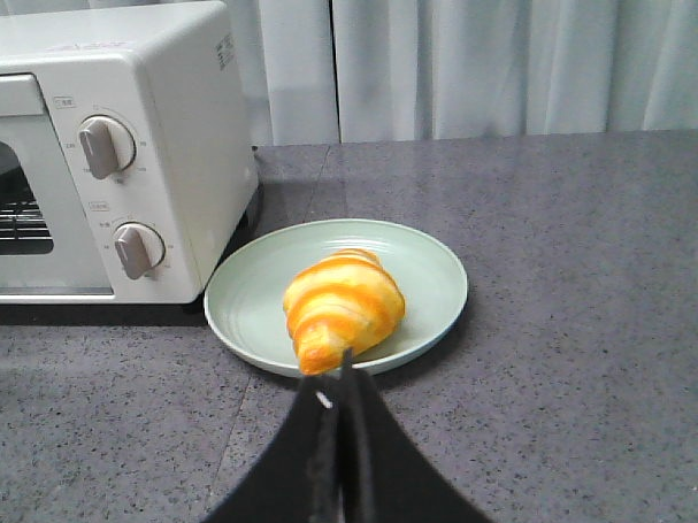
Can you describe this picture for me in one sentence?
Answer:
A dark gripper is in front of a yellow-orange croissant, which looks like a toy, on a pale green plate beside a white toaster oven on a speckled grey surface, with a pale curtain-like backdrop behind.
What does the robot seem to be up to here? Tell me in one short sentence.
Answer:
It seems to be reaching toward the croissant on the plate, perhaps to pick it up.
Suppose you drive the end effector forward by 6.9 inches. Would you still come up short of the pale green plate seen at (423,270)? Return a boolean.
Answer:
True
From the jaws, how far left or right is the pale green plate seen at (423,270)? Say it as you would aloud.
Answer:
Three inches to the right
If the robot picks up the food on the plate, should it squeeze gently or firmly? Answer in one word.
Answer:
Gently
